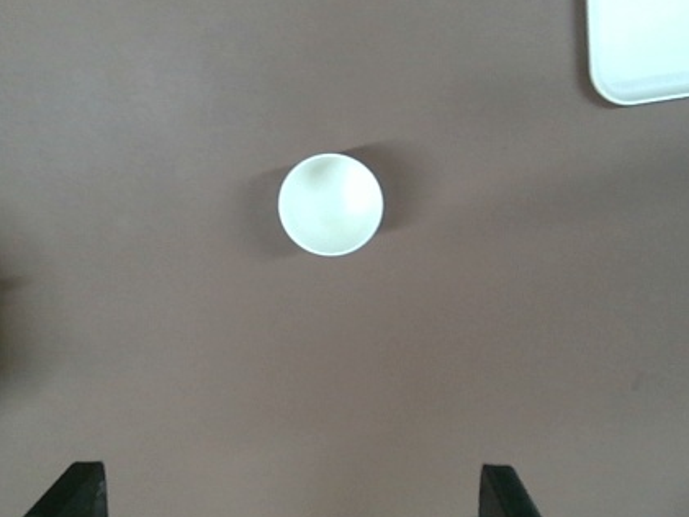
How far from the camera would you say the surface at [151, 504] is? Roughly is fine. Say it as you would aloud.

sixty-four centimetres

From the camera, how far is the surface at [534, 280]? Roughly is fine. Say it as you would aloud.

fifty-seven centimetres

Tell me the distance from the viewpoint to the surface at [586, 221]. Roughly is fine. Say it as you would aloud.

fifty-six centimetres

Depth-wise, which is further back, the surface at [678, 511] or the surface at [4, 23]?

the surface at [678, 511]

